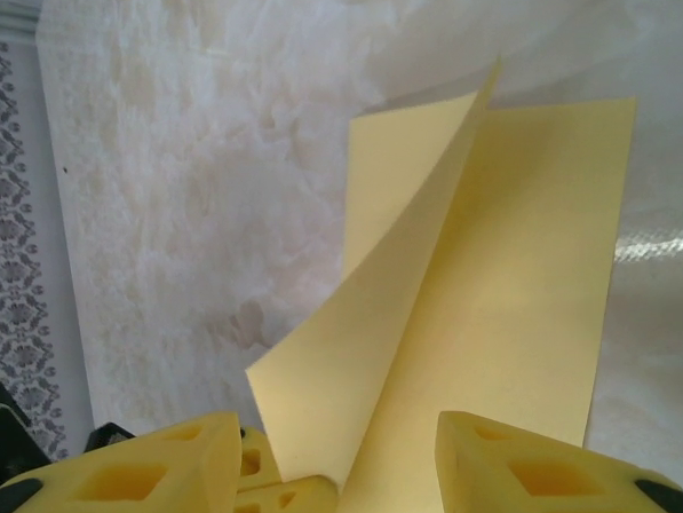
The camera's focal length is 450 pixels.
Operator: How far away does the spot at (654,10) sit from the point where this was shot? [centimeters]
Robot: Approximately 9.8 centimeters.
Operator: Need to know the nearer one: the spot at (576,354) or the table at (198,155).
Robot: The spot at (576,354).
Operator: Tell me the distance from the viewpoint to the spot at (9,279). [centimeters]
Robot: Approximately 60.4 centimeters.
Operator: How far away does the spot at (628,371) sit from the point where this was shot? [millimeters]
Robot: Approximately 108 millimeters.
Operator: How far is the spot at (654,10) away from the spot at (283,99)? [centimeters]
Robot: Approximately 14.1 centimeters.
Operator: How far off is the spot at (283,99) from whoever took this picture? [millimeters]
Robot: Approximately 202 millimeters.
